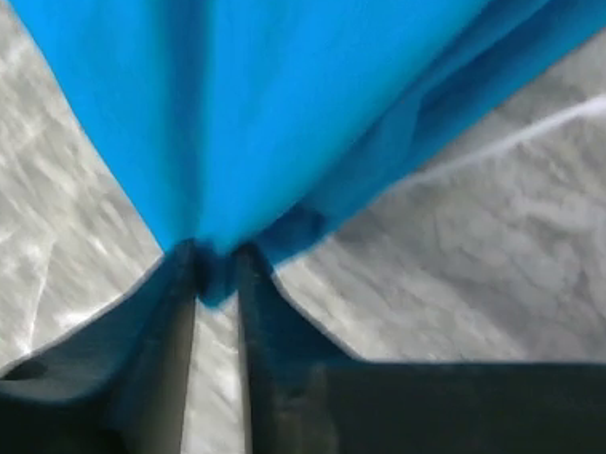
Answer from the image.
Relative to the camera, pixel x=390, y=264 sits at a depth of 17.6 centimeters.
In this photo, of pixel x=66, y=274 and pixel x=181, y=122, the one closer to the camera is pixel x=181, y=122.
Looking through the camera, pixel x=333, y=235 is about 18.2 centimeters away.
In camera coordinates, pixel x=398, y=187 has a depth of 16.5 centimeters.
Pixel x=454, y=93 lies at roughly 14.0 centimeters from the camera.
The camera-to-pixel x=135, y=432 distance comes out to 7.1 centimeters.
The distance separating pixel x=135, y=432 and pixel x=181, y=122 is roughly 10.6 centimeters.
